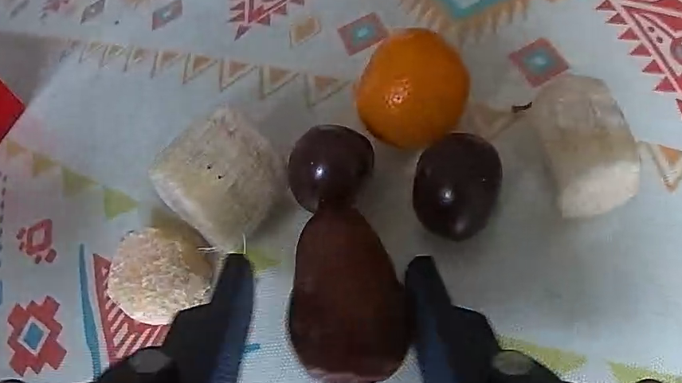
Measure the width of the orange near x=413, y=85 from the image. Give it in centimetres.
That'd be about 3.0 cm.
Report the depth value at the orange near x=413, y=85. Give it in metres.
0.132 m or so.
